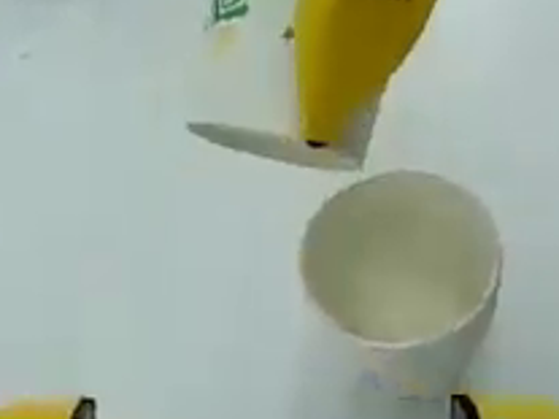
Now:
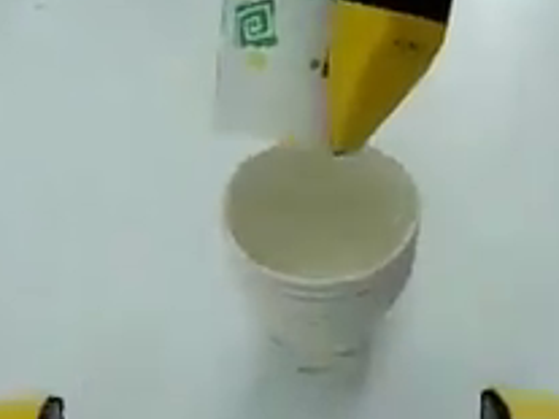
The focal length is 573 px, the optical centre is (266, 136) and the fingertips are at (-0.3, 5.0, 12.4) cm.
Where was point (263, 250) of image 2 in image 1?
[328, 286]
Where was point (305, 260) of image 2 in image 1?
[371, 286]
